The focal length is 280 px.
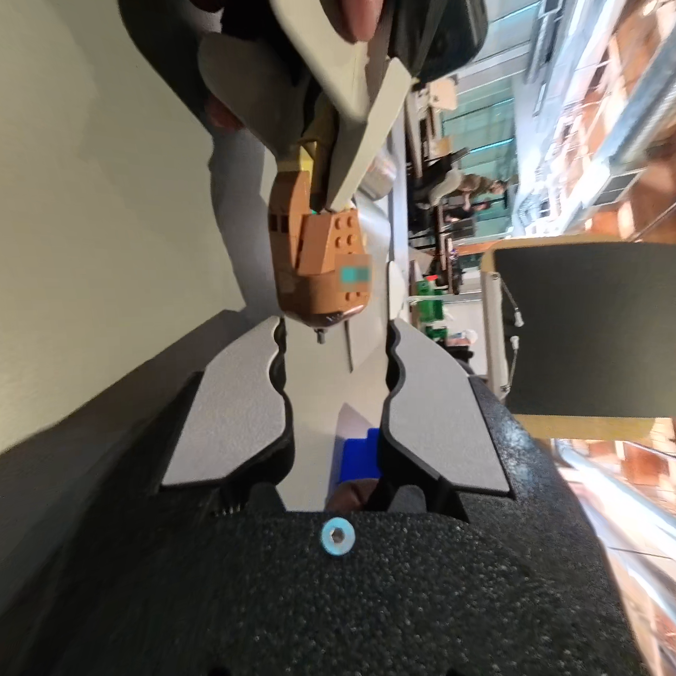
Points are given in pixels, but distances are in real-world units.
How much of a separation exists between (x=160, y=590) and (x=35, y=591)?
61mm

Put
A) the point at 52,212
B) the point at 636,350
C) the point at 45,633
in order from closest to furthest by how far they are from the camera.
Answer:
the point at 45,633
the point at 52,212
the point at 636,350

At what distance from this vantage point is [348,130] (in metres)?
0.11

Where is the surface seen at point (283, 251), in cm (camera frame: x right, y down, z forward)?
(-2.2, -3.6, 11.7)

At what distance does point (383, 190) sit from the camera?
13.22 inches

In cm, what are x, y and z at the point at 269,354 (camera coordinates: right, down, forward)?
(-2.4, 0.6, 10.0)

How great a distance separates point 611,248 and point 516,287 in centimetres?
16.8

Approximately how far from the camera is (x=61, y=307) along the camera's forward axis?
0.257 ft

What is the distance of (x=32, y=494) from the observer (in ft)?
0.23

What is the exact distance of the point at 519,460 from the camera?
0.223 ft

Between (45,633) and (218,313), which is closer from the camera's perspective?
(45,633)

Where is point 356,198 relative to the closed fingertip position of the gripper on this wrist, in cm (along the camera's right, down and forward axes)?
(1.9, -13.0, 13.5)

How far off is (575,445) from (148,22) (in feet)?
21.28

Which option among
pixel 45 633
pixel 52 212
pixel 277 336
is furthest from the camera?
pixel 277 336

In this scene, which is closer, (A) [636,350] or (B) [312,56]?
(B) [312,56]

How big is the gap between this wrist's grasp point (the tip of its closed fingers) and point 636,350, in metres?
0.57

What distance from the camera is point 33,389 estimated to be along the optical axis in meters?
0.07

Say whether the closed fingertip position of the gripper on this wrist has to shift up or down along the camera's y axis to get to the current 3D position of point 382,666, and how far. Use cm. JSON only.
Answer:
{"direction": "down", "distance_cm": 5.2}

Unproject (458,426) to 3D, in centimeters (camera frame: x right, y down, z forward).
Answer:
(3.2, 2.4, 7.6)

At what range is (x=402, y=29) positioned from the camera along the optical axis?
9.8cm

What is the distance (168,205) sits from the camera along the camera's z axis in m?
0.11

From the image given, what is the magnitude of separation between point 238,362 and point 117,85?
0.10 m

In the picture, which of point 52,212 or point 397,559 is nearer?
point 397,559

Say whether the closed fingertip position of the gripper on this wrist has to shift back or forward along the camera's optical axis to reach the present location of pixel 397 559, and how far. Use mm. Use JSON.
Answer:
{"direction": "back", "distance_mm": 97}

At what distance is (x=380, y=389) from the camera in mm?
378

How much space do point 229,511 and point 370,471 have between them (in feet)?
0.57

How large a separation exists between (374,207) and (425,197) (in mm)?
3817
